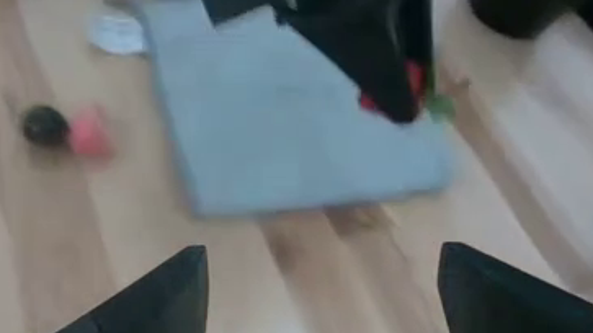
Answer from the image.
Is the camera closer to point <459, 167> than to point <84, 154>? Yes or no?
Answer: no
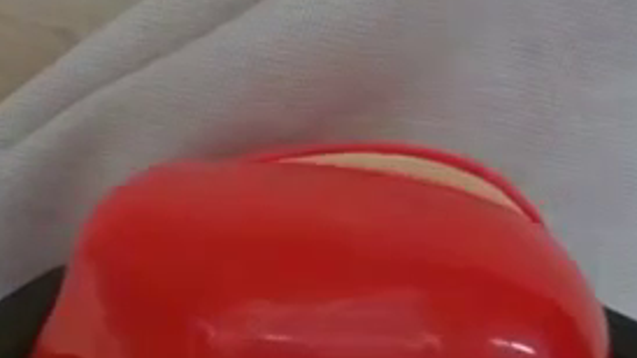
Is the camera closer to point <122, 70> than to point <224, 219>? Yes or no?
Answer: no
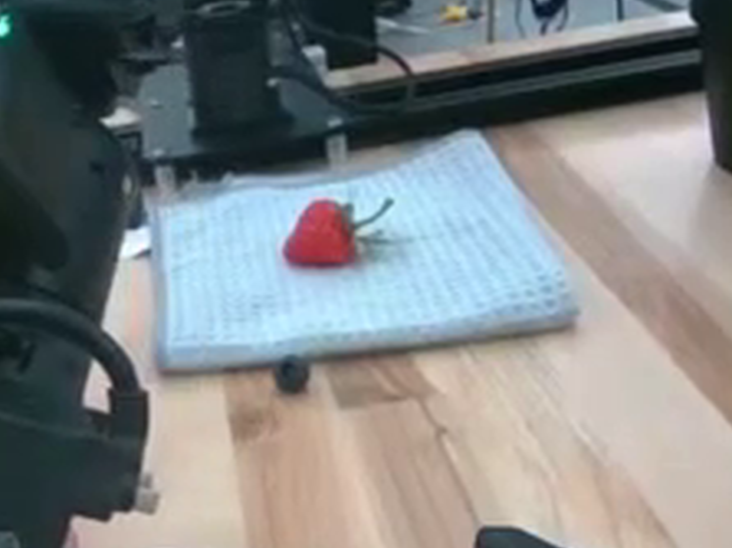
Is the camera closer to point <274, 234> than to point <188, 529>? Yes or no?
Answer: no
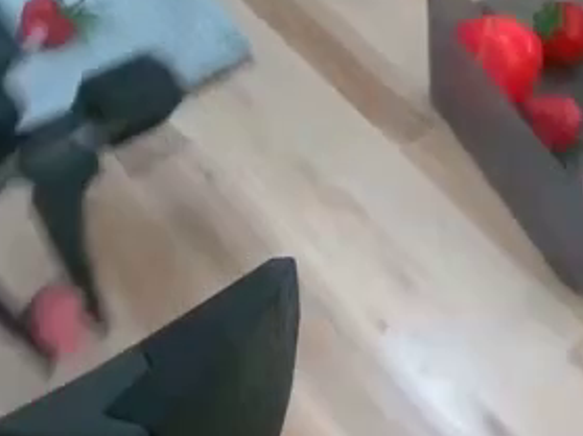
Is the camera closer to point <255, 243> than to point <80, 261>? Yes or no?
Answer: no
